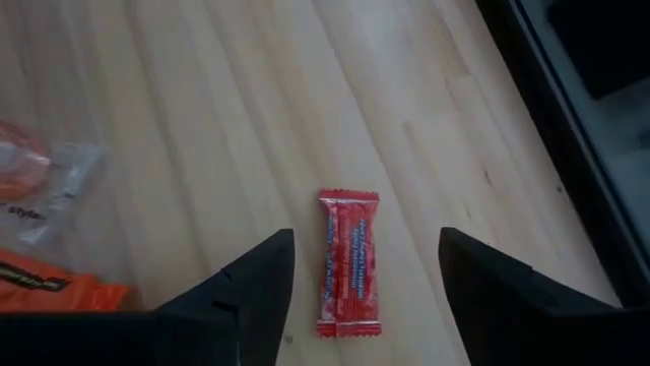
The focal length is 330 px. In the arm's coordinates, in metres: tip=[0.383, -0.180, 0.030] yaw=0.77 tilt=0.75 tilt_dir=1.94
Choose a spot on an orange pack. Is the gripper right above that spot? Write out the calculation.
Orange pack: at (42, 288)
Going straight down, the gripper lands at: (319, 253)
Offset right in the image ≈ -0.092 m
Offset up in the image ≈ -0.016 m
Image right, in the arm's axes = (cos(yaw), sin(yaw)) = (cos(0.77), sin(0.77)) = (0.718, 0.696)
Image up, in the arm's axes = (-sin(yaw), cos(yaw)) = (-0.696, 0.718)
Move = offset right × image right + offset up × image up = -0.092 × (0.718, 0.696) + (-0.016) × (-0.696, 0.718) = (-0.055, -0.076) m
Goal = tip + move = (0.383, -0.180) + (-0.055, -0.076) = (0.328, -0.256) m
Length of the move = √((-0.055)² + (-0.076)²) = 0.094 m
Lined up (within 0.02 m)? 0.094 ≥ 0.02, so no
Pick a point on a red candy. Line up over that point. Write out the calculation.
Red candy: at (348, 289)
Going straight down, the gripper lands at: (319, 253)
Offset right in the image ≈ 0.012 m
Offset up in the image ≈ -0.015 m
Image right, in the arm's axes = (cos(yaw), sin(yaw)) = (cos(0.77), sin(0.77)) = (0.718, 0.696)
Image up, in the arm's axes = (-sin(yaw), cos(yaw)) = (-0.696, 0.718)
Move = offset right × image right + offset up × image up = 0.012 × (0.718, 0.696) + (-0.015) × (-0.696, 0.718) = (0.019, -0.002) m
Goal = tip + move = (0.383, -0.180) + (0.019, -0.002) = (0.402, -0.182) m
Length of the move = √(0.019² + (-0.002)²) = 0.019 m
Lined up before the move (within 0.02 m)? 0.019 < 0.02, so yes
